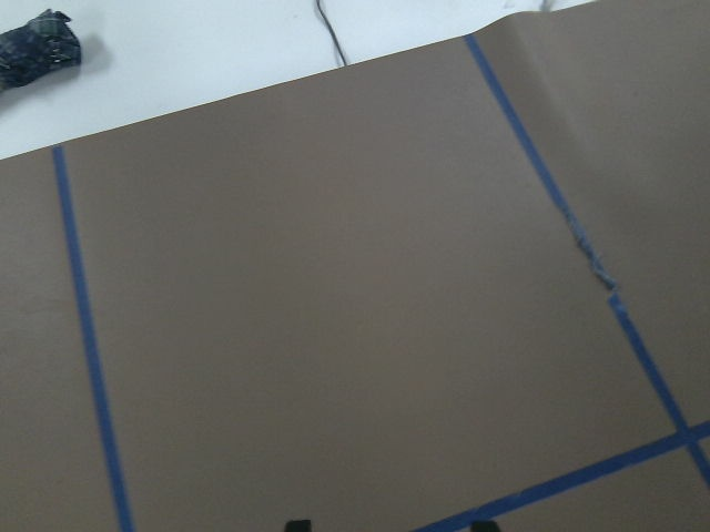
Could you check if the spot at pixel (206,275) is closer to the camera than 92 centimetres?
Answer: yes
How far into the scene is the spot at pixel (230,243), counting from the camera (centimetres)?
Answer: 43.9 centimetres
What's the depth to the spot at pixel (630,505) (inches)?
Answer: 14.2 inches
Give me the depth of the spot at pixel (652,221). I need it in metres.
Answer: 0.428 metres
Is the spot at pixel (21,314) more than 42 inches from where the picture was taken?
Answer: no
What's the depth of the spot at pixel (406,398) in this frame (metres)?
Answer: 0.393 metres
